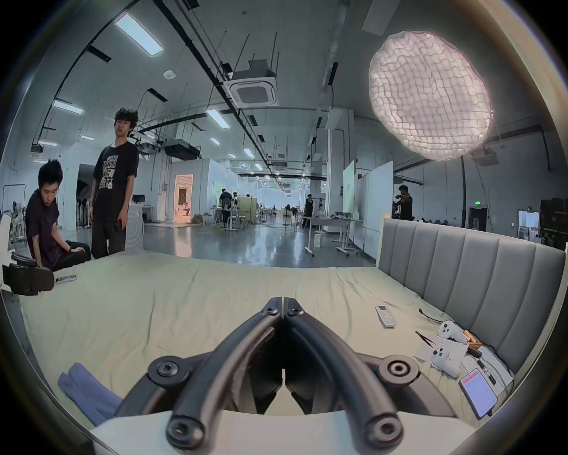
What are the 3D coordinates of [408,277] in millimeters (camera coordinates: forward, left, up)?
(706, -655, -262)

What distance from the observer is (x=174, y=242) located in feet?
11.571

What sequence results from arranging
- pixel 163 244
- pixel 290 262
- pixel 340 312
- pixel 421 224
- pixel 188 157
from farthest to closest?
pixel 188 157 → pixel 163 244 → pixel 290 262 → pixel 421 224 → pixel 340 312

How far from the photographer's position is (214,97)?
4.027m

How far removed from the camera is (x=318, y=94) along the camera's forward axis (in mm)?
4400

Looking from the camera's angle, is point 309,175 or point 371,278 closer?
point 371,278

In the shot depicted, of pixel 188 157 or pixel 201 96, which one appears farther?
pixel 188 157

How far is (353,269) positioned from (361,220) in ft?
9.076

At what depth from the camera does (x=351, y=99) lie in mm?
4403

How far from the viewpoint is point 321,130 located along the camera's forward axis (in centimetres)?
622.8

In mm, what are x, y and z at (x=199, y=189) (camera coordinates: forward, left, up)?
(6627, 3710, 1661)

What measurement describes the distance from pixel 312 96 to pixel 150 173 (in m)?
7.453

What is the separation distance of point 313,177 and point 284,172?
137.8cm

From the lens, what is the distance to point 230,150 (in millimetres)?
7256

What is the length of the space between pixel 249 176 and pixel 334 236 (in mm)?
4480

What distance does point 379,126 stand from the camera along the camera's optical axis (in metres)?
5.586

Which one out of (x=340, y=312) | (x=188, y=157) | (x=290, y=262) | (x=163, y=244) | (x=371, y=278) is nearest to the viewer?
(x=340, y=312)

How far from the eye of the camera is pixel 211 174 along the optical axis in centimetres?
670.9

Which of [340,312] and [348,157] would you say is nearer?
[340,312]

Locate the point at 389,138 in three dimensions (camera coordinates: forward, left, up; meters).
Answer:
(5.889, -4.711, 4.003)

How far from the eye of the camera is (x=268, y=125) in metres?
6.657

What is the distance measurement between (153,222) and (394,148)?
11378 millimetres

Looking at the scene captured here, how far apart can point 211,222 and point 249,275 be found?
614.4cm
